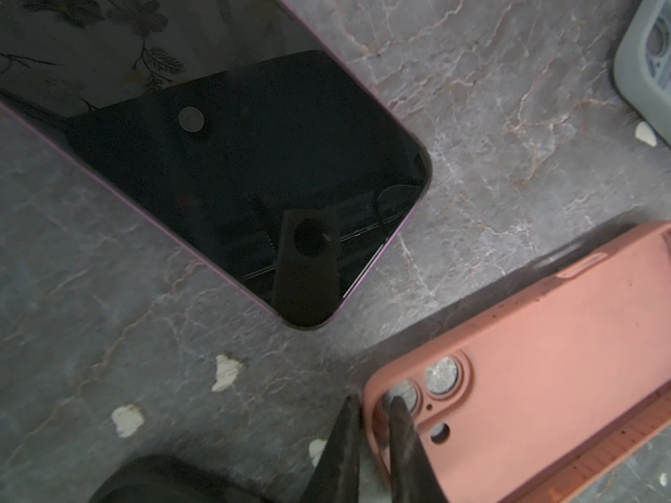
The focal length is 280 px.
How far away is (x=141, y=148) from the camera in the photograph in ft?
0.283

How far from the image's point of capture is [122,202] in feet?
0.304

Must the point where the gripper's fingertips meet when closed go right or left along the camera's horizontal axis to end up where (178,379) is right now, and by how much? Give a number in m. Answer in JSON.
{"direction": "left", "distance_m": 0.059}

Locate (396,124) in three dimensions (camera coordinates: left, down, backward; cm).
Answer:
(-2.0, -3.9, -9.0)

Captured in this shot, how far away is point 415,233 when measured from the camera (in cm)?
9.9

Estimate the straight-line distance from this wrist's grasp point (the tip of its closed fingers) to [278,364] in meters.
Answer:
0.033

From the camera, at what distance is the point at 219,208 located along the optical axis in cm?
8.9

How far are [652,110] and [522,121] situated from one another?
58 millimetres

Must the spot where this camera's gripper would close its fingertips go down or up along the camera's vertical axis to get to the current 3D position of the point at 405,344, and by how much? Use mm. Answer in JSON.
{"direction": "up", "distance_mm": 18}

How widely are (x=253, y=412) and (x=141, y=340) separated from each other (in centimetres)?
4.0

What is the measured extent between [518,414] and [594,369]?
0.124 feet

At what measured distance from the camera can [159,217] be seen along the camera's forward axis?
3.45 inches

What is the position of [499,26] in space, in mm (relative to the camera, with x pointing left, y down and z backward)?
(-63, -81, -100)

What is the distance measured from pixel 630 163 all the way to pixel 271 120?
147 millimetres

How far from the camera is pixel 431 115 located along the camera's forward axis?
0.099 m

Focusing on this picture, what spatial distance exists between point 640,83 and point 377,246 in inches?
4.81

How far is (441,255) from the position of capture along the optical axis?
0.100m

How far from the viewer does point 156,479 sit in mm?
90

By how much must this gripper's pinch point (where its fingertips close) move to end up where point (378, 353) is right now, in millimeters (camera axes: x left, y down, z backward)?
(-4, -16, -5)

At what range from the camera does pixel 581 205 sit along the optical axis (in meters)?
0.104

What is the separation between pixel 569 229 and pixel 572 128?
0.128 ft

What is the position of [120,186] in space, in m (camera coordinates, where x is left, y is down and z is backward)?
(0.059, -0.017, -0.086)
